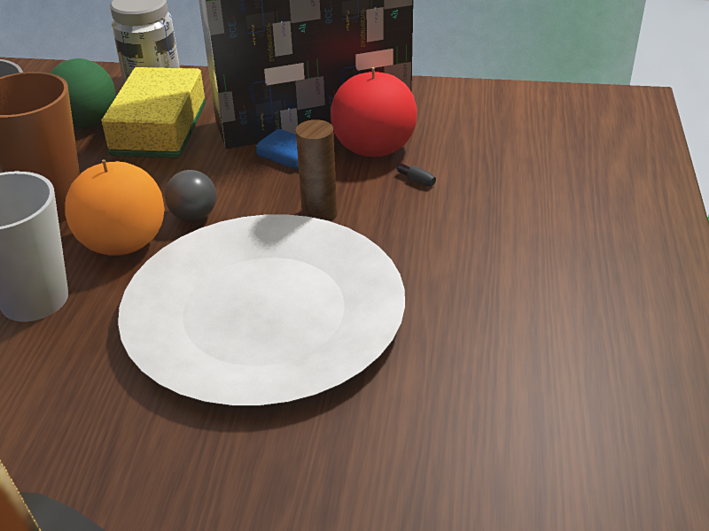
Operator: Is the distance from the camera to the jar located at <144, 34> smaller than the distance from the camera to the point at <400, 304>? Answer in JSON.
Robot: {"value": false}
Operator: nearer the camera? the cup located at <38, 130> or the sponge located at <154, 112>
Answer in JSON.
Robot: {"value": "cup"}
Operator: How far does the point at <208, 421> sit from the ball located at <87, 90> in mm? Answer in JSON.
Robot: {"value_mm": 404}
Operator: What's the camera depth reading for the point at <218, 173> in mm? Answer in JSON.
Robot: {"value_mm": 813}
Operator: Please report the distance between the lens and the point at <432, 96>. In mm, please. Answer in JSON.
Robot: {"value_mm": 917}
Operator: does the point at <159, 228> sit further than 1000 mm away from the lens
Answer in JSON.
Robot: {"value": false}
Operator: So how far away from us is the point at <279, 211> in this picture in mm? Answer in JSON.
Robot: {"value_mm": 765}
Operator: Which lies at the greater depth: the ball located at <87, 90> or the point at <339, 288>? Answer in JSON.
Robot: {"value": "ball located at <87, 90>"}
